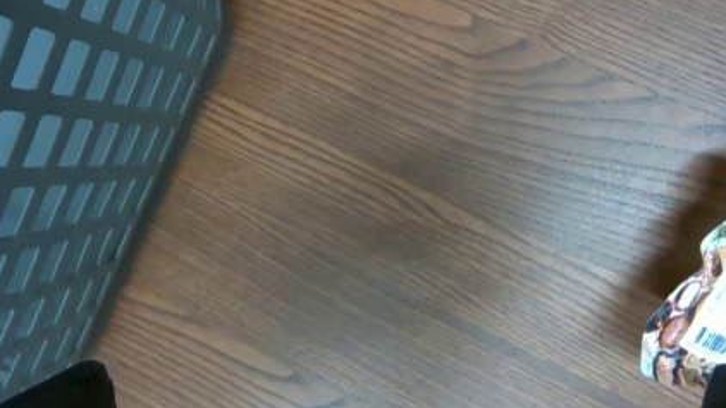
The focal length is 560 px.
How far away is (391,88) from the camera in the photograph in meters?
0.39

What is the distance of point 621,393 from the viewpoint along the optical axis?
364 millimetres

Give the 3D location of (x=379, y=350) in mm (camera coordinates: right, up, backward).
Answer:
(12, -105, -402)

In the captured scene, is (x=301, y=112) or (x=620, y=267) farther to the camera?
(x=301, y=112)

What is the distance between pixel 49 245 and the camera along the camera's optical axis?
0.33 m

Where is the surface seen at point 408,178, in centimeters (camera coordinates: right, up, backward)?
(3.3, 1.8, -39.2)

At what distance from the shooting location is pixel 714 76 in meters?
0.34

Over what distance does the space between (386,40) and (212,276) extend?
216 millimetres

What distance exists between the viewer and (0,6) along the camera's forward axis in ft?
0.73

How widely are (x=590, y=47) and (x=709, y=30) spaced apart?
7.5cm

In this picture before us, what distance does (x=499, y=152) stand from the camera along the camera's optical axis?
0.38 meters

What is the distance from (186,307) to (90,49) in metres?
0.22

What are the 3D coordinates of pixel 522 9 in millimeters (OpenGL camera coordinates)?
(108, 132, -371)

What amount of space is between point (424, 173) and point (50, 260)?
23.9 cm

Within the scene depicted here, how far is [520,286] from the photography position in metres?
0.38

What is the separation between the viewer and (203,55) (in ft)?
1.27

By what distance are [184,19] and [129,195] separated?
0.416 ft

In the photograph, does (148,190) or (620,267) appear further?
(148,190)

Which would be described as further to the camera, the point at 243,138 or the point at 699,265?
the point at 243,138

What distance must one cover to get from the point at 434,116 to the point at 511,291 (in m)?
0.13

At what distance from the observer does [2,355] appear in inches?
13.45
